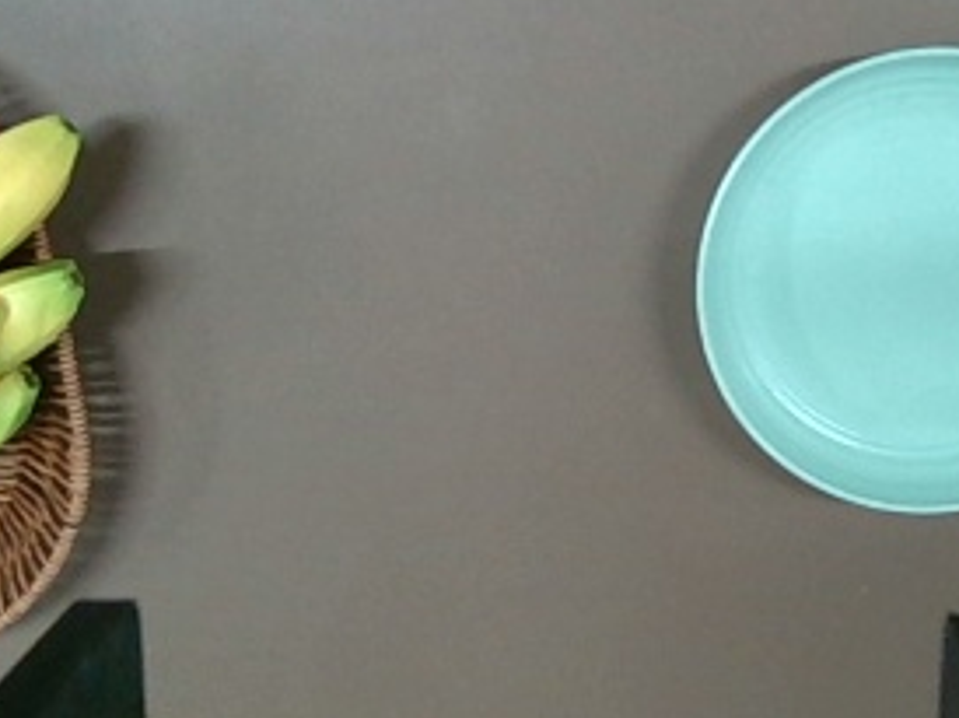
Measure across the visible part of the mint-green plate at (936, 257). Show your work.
Real span ≈ 19.8 cm
Edge pixels: (934, 50), (934, 509)
Span in pixels = 509 − 50 = 459 px
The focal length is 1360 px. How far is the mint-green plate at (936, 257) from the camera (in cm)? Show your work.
Distance = focal length × real span ÷ span in pixels = 1360 × 19.8 ÷ 459 = 58.7 cm
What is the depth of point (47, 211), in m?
0.534
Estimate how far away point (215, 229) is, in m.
0.588
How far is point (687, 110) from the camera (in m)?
0.580
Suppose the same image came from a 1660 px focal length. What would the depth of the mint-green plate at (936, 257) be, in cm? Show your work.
Distance = focal length × real span ÷ span in pixels = 1660 × 19.8 ÷ 459 = 71.6 cm
